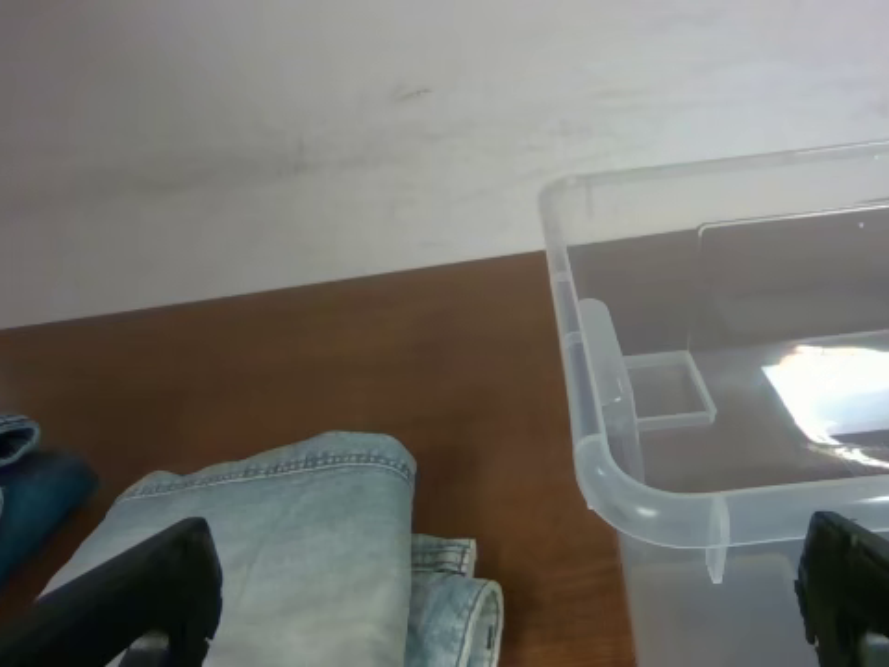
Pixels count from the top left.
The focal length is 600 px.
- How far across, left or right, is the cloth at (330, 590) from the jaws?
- Left: 3.0 inches.
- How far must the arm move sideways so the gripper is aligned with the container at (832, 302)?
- Right: 8.2 inches.
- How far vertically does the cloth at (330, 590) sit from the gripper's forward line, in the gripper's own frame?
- Down: 5.2 inches.
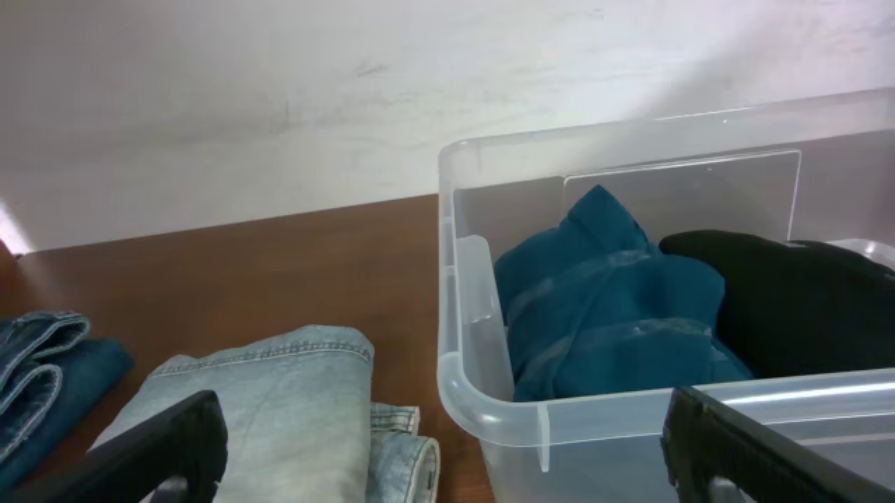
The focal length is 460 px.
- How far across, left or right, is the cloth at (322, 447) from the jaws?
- Left: 2.7 inches.
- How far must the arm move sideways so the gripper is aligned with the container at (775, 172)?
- Right: 10.6 inches.
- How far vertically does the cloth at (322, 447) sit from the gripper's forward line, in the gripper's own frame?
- Down: 5.1 inches.
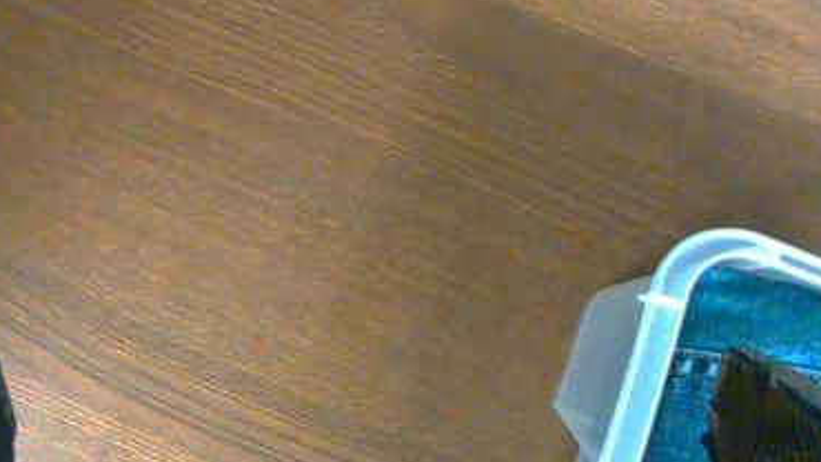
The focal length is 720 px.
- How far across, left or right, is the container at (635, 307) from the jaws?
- Right: 3.6 inches.
